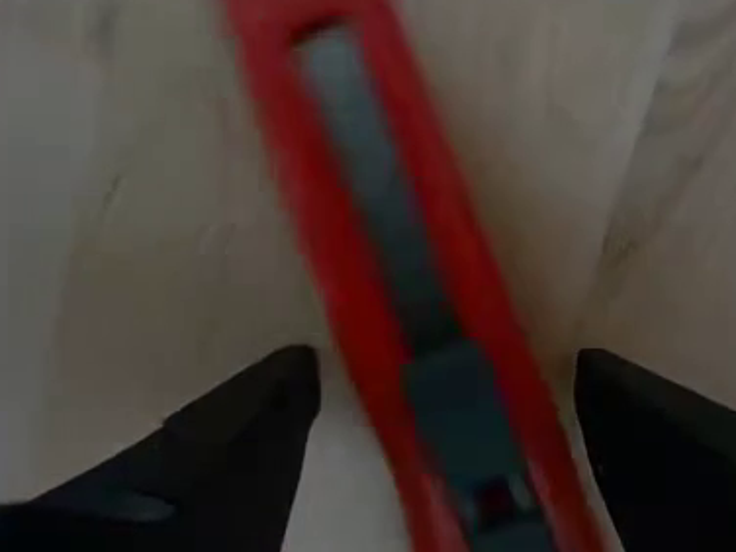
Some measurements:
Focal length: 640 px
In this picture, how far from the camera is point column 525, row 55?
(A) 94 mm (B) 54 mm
(A)
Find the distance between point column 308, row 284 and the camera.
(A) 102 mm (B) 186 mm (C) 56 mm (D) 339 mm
(A)
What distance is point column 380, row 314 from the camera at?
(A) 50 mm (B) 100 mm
(B)
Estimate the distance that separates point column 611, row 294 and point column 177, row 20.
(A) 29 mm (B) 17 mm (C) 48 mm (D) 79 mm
(D)
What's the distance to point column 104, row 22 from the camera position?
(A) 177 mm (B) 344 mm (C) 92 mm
(C)
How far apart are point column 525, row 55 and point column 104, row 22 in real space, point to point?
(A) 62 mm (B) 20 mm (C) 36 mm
(A)
